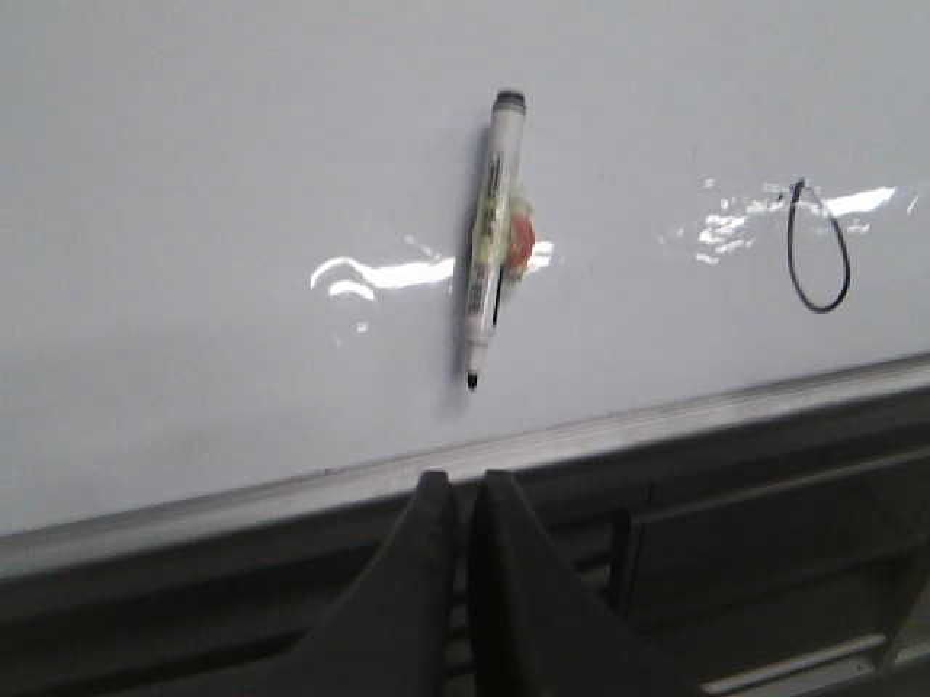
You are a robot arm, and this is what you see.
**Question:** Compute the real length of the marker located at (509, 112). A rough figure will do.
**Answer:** 14 cm.

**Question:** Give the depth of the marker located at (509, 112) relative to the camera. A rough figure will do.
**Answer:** 32 cm.

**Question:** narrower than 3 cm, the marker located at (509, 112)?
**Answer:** Yes.

